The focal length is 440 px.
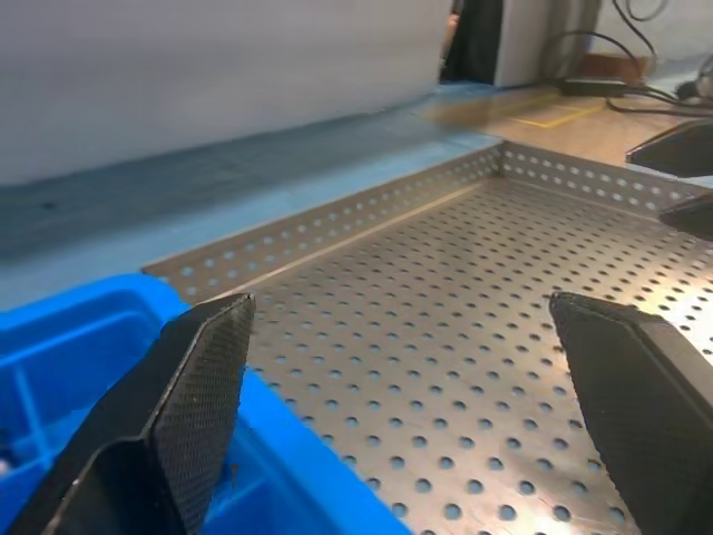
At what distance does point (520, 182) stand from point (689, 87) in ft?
2.04

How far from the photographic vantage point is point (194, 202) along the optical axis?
40.7 centimetres

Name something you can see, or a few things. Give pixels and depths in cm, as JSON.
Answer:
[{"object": "steel tray", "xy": [445, 368], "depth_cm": 22.3}]

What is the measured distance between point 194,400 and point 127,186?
0.43m

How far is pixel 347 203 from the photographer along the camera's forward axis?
13.47 inches

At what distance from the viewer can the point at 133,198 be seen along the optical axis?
411 millimetres

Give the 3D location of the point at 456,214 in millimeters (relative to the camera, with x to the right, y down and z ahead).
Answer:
(85, -50, 388)

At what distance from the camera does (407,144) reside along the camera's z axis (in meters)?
0.58

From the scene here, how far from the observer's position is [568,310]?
94mm

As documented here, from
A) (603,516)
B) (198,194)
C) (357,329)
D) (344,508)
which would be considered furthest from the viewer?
(198,194)

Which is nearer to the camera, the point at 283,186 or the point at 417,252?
the point at 417,252

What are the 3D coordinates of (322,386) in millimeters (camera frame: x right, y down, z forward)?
(-18, 56, 211)

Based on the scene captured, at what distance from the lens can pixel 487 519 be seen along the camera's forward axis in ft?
0.52

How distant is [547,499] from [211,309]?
150 mm

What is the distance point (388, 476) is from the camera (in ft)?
0.56

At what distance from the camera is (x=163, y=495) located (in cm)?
6.1

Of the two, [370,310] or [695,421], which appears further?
[370,310]

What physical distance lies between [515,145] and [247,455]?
42.7 cm
